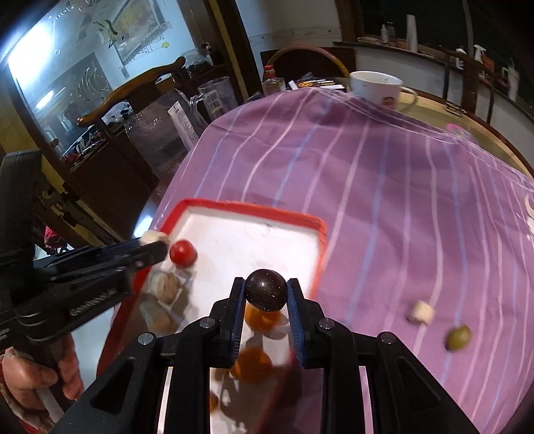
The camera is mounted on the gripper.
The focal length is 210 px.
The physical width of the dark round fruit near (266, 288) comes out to 0.02 metres.
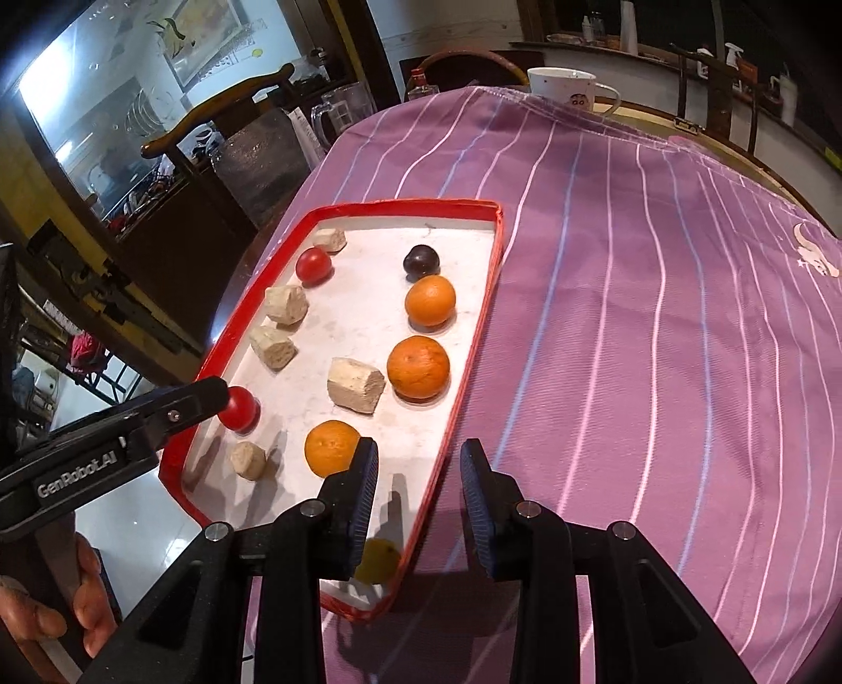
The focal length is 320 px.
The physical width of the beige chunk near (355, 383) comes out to 0.03 metres.
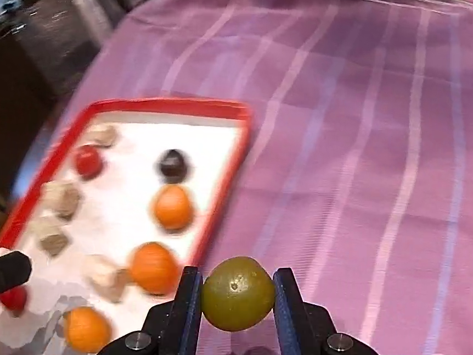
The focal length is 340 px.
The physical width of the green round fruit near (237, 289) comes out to 0.03 metres.
